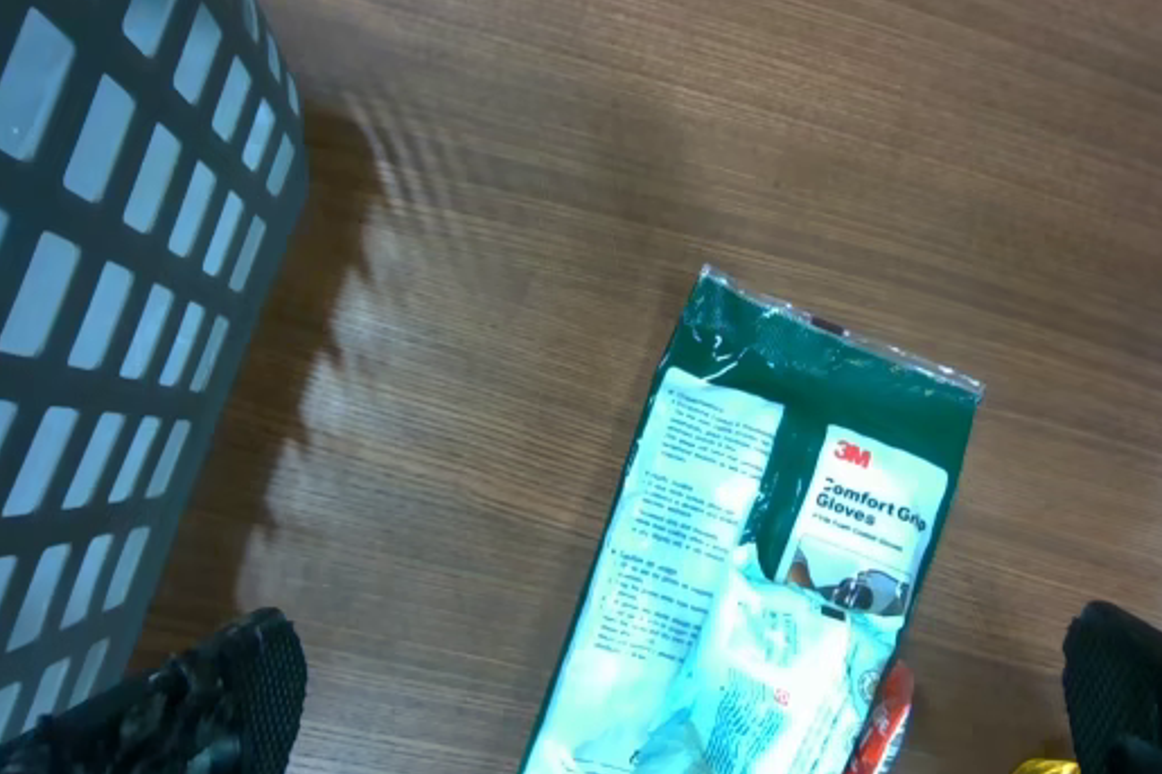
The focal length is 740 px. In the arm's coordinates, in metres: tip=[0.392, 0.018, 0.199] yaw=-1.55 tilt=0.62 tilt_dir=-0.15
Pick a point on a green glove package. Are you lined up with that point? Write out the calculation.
Green glove package: pixel (802, 436)
Spot straight below the gripper: (621, 548)
Error right in the picture ≈ 0.073 m
Error up in the picture ≈ 0.045 m
Picture right, in the arm's axes = (cos(yaw), sin(yaw)) = (cos(-1.55), sin(-1.55)) = (0.021, -1.000)
Picture up, in the arm's axes = (-sin(yaw), cos(yaw)) = (1.000, 0.021)
Move = error right × picture right + error up × picture up = 0.073 × (0.021, -1.000) + 0.045 × (1.000, 0.021) = (0.047, -0.072) m
New position = tip + move = (0.392, 0.018) + (0.047, -0.072) = (0.439, -0.054) m
Length of the move = √(0.047² + (-0.072)²) = 0.086 m
Lined up (within 0.02 m)? 0.086 ≥ 0.02, so no
